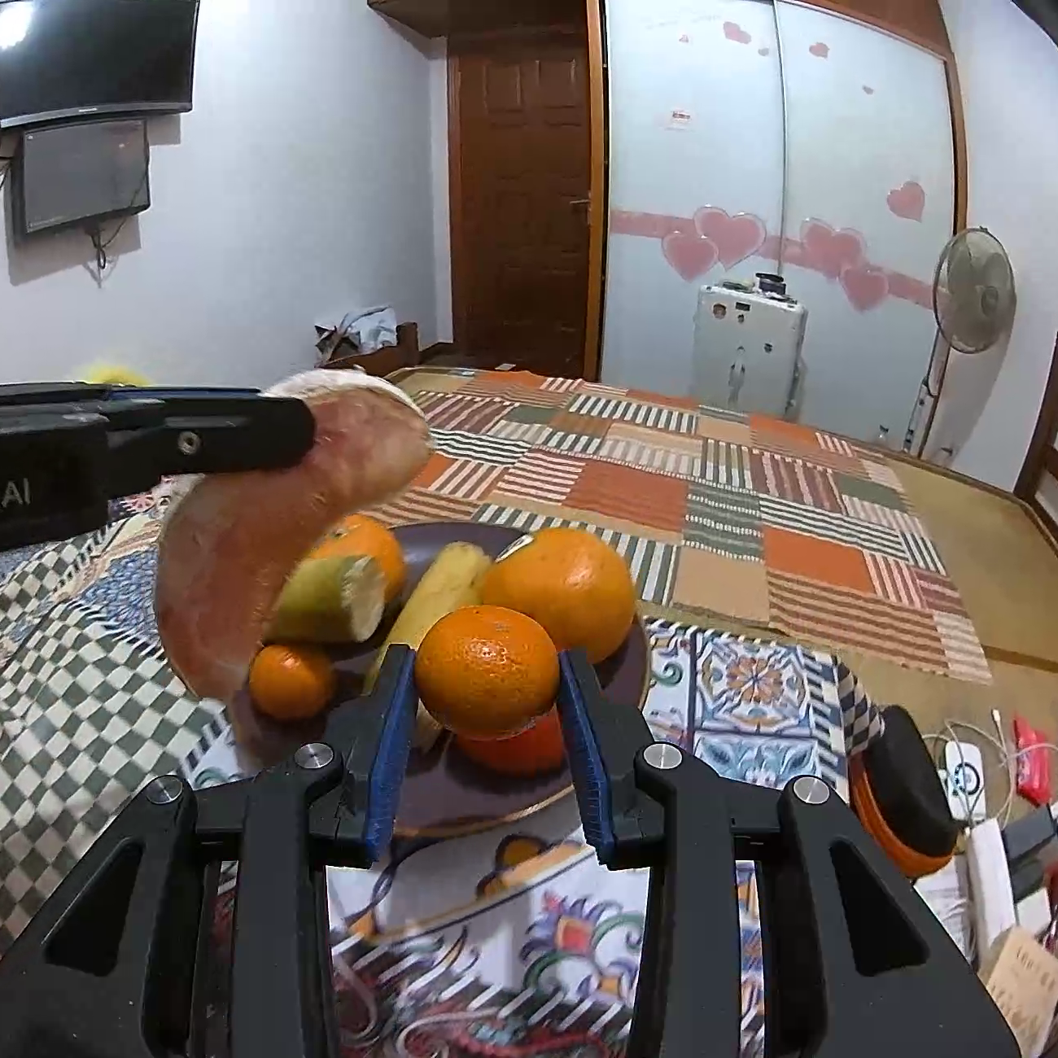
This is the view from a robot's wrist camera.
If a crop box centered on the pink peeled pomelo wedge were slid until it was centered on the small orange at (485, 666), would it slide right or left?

right

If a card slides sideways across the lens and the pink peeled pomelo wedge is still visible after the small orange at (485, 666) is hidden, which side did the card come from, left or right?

right

